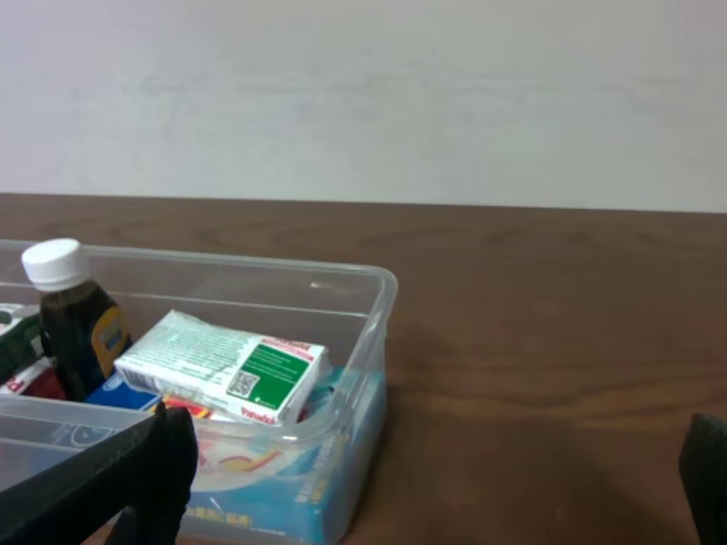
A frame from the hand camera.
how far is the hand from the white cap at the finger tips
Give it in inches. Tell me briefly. approx 11.1 inches
